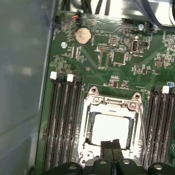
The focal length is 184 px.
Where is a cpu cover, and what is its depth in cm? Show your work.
Position in the image: (112, 102)
Opposite edges: (80, 125), (143, 123)
Size in the image = √((143 − 80)² + (125 − 123)²) = 63 px
Real size ≈ 7.9 cm
Distance from the camera = focal length × real size ÷ size in the image = 184 × 7.9 ÷ 63 = 23.1 cm
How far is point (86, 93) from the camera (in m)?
0.235
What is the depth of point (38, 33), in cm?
19.9
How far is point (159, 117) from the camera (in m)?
0.228
